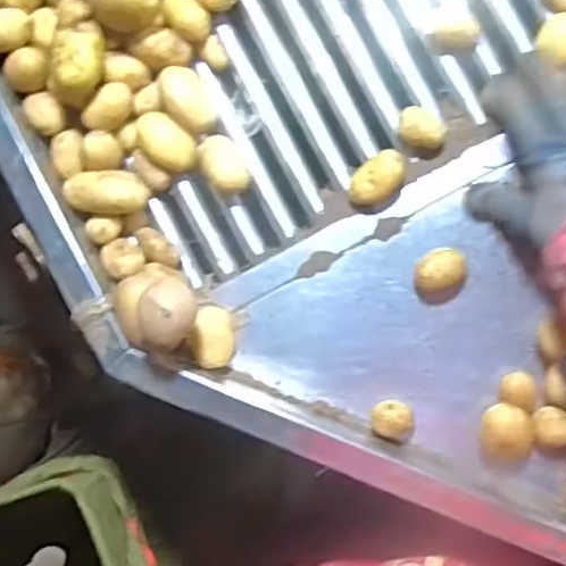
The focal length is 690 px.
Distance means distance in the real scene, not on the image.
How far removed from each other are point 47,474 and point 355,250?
1.651 feet

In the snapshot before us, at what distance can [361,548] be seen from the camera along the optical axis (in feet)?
4.207

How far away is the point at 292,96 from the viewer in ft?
1.953

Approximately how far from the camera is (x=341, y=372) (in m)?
0.586

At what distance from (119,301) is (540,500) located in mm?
372

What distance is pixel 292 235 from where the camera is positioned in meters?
0.590

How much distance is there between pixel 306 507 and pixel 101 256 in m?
0.868

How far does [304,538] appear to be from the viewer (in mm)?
1292

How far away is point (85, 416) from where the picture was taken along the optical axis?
144.2cm

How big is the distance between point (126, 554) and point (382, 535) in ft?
2.109

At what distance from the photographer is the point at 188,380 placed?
547mm

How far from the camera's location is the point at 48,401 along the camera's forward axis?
143.8 centimetres

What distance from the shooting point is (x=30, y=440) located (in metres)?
1.349

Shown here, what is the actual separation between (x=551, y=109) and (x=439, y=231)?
131 mm

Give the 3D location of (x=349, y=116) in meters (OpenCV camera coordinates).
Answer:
(0.058, -0.143, 0.585)

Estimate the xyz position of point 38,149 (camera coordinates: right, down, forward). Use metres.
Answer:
(-0.201, -0.111, 0.587)

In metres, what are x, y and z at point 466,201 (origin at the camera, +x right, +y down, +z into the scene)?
(0.153, -0.068, 0.557)

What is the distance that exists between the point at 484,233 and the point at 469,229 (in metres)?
0.013
